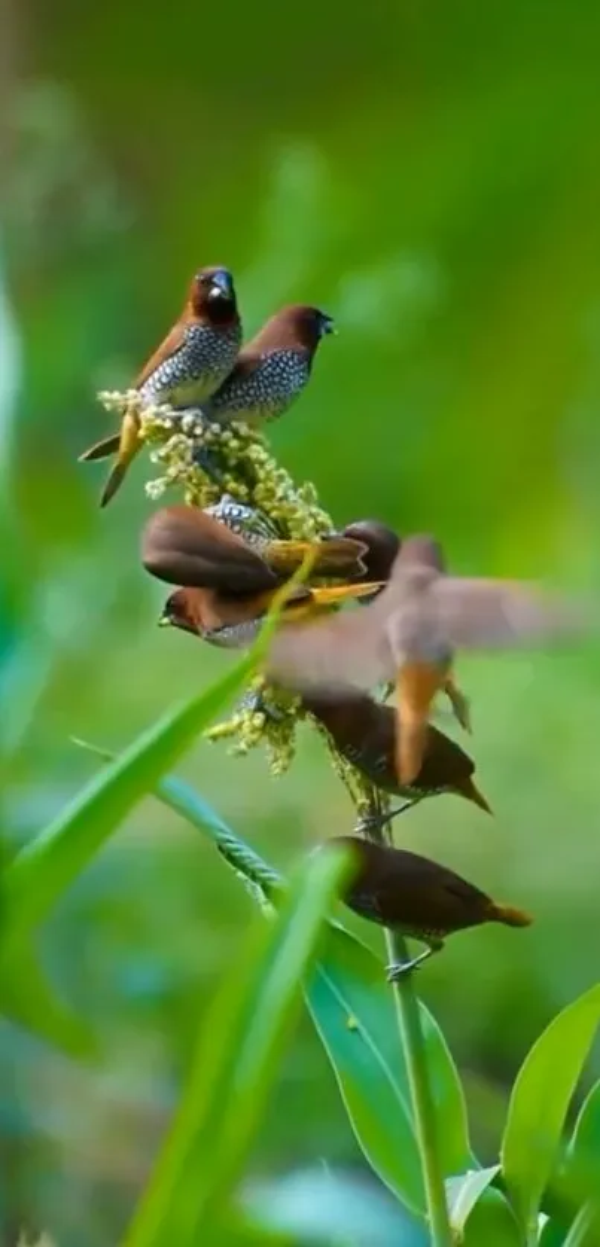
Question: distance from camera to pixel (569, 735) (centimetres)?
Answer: 90.4

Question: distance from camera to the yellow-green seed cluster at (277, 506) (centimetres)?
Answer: 89.4

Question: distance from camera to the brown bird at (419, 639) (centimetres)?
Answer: 88.0

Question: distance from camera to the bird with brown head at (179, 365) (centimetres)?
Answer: 92.2

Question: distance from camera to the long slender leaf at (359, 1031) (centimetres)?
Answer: 88.3

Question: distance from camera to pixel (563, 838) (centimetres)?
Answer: 89.7

